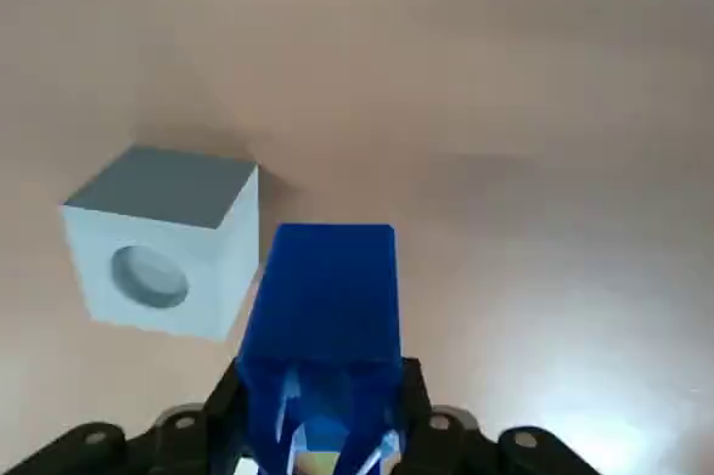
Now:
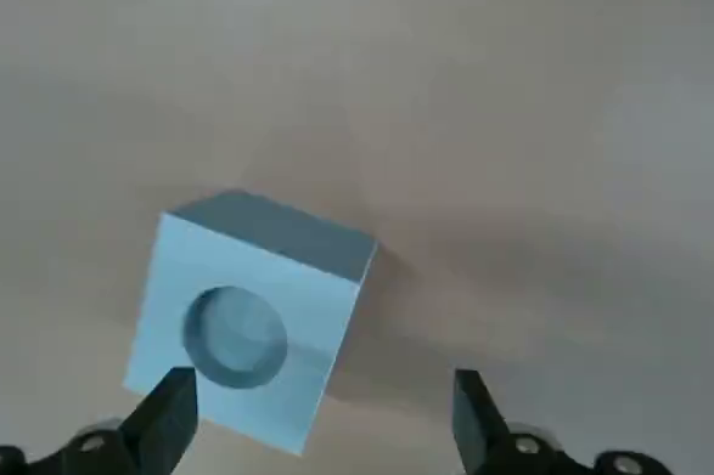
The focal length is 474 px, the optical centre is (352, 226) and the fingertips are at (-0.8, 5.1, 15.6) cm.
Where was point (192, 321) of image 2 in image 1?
[118, 269]
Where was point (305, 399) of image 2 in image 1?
[213, 308]
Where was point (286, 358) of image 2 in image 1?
[189, 286]
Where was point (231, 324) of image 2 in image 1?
[149, 263]
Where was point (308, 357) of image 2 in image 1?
[203, 282]
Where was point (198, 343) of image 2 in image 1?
[131, 281]
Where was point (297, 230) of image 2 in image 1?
[177, 181]
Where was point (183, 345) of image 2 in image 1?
[117, 289]
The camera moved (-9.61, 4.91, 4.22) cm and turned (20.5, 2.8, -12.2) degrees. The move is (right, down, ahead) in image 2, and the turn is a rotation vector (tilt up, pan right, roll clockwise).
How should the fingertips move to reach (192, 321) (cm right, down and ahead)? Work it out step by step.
Same point in image 1: (118, 269)
Lens distortion: small
Corrected for the turn = (118, 269) rotated by (-20.5, -2.8, 12.2) degrees = (44, 394)
Shift in x = 44 − 192 = -148 px
Pixels from centre = 44 − 352 = -308 px
Depth = (focal length × move right − pixels from centre × move ahead) / shift = (474 × (-9.61) − (-308) × 4.22) / (-148) = (-4555.14 − (-1299.76)) / (-148) = -3255.38 / (-148) = 22.0 cm
Right of the camera = (x − centre x) × depth / focal length = (192 − 352) × 22.0 / 474 = -7.4 cm
Down from the camera = (y − centre y) × depth / focal length = (321 − 226) × 22.0 / 474 = 4.4 cm
Offset = (right, down, depth) − fingertips = (-7.4, 4.4, 22.0) − (-0.8, 5.1, 15.6) = (-6.6, -0.7, 6.4) cm
Between the fingers? no
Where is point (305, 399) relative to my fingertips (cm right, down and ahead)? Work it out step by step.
Same point in image 1: (213, 308)
Lens distortion: small
Corrected for the turn = (213, 308) rotated by (-20.5, -2.8, 12.2) degrees = (131, 464)
Shift in x = 131 − 305 = -174 px
Pixels from centre = 131 − 352 = -221 px
Depth = (focal length × move right − pixels from centre × move ahead) / shift = (474 × (-9.61) − (-221) × 4.22) / (-174) = (-4555.14 − (-932.62)) / (-174) = -3622.52 / (-174) = 20.8 cm
Right of the camera = (x − centre x) × depth / focal length = (305 − 352) × 20.8 / 474 = -2.1 cm
Down from the camera = (y − centre y) × depth / focal length = (399 − 226) × 20.8 / 474 = 7.6 cm
Offset = (right, down, depth) − fingertips = (-2.1, 7.6, 20.8) − (-0.8, 5.1, 15.6) = (-1.3, 2.5, 5.2) cm
Between the fingers? no
